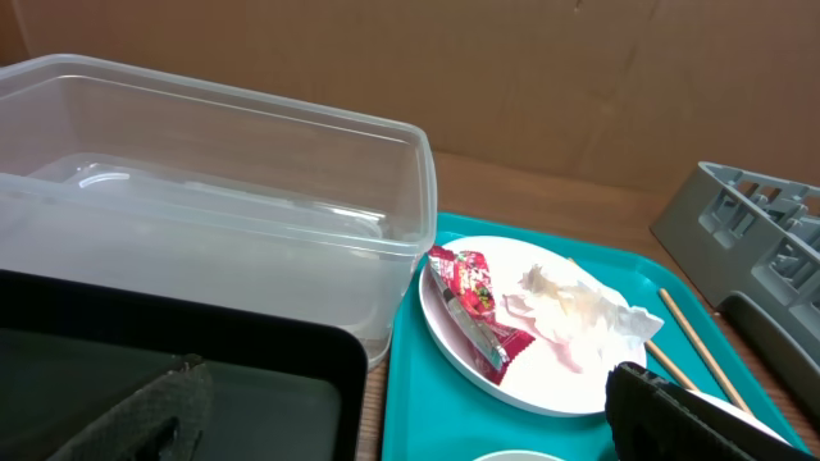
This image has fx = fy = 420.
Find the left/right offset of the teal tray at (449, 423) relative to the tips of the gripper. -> Right: 2.4 centimetres.
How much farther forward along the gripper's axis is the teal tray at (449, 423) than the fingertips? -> 11.2 centimetres.
